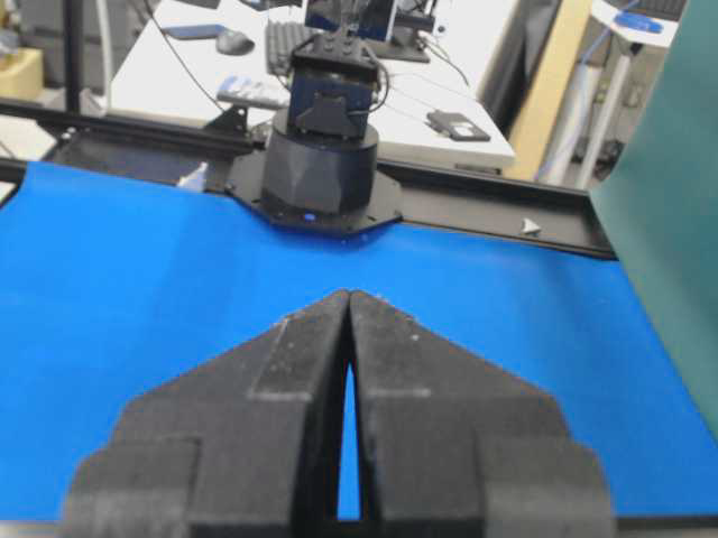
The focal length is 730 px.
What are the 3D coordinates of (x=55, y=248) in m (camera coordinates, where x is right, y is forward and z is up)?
(-0.272, 0.661, 0.028)

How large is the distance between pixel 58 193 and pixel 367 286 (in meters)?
0.328

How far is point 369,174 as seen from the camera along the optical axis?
788 mm

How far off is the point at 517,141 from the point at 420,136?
1.340 m

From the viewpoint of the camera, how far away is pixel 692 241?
71.9 cm

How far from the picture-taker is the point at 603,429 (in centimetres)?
59.8

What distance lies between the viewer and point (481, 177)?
939 mm

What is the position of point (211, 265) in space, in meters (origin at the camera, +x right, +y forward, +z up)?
(-0.136, 0.693, 0.014)

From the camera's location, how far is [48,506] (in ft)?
1.434

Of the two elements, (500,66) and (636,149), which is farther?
(500,66)

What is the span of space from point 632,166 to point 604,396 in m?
0.372

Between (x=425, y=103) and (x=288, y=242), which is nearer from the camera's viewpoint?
(x=288, y=242)

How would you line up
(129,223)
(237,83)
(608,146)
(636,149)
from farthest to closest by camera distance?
(608,146) > (237,83) > (636,149) > (129,223)

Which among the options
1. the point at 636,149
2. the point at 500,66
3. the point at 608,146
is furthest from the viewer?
the point at 608,146

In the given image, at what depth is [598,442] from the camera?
23.08 inches

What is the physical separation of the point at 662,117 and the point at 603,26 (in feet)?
5.364

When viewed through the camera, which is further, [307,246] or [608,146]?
[608,146]

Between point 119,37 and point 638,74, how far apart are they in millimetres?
1869

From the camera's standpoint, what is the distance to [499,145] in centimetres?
119.8

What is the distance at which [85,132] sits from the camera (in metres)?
0.882

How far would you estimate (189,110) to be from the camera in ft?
3.611

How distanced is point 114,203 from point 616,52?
207.1cm

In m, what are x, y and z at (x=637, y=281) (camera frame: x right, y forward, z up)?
(0.304, 0.784, -0.003)
